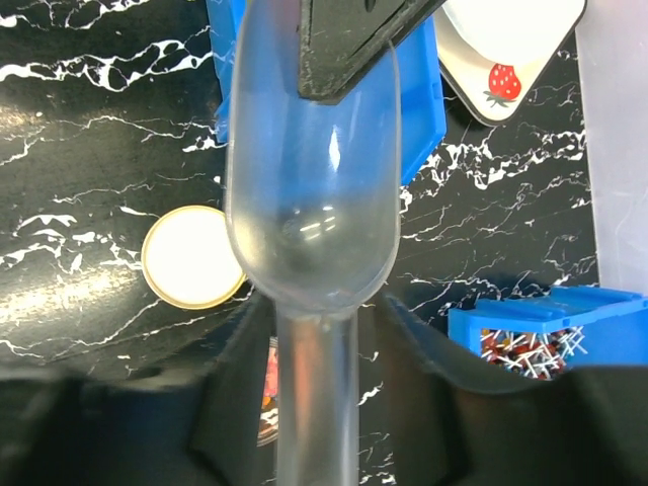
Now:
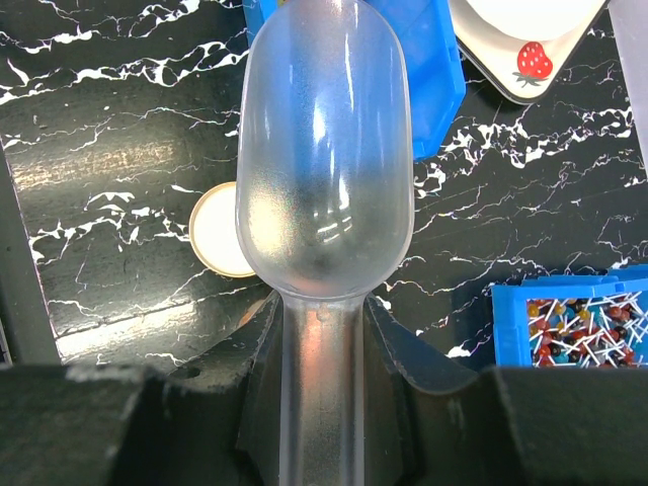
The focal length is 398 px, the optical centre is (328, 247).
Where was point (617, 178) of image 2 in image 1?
[566, 200]
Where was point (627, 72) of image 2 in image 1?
[585, 95]
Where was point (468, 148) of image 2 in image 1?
[435, 168]
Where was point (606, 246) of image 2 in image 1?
[551, 264]
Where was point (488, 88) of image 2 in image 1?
[459, 107]
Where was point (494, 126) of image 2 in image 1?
[462, 146]
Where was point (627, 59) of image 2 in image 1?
[586, 82]
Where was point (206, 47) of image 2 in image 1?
[161, 45]
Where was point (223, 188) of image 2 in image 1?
[181, 211]
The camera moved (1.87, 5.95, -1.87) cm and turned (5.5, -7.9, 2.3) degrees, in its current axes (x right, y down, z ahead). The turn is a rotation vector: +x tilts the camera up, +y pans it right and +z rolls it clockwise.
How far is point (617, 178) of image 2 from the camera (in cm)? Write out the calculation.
Match in image 1: (566, 200)
Lens distortion: small
Without the rotation = (566, 200) rotated by (-5.5, 7.9, -2.3) degrees = (644, 224)
Disparity in y = 224 − 178 = 46 px
Pixels from centre = 224 − 247 = -23 px
Depth = (focal length × move down − pixels from centre × move ahead) ÷ disparity = (398 × 5.95 − (-23) × (-1.87)) ÷ 46 = (2368.1 − 43.01) ÷ 46 = 2325.09 ÷ 46 = 50.5 cm
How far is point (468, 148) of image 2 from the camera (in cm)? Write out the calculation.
Match in image 1: (435, 168)
Lens distortion: small
Without the rotation = (435, 168) rotated by (-5.5, 7.9, -2.3) degrees = (492, 199)
Disparity in y = 199 − 148 = 51 px
Pixels from centre = 199 − 247 = -48 px
Depth = (focal length × move down − pixels from centre × move ahead) ÷ disparity = (398 × 5.95 − (-48) × (-1.87)) ÷ 51 = (2368.1 − 89.76) ÷ 51 = 2278.34 ÷ 51 = 44.7 cm
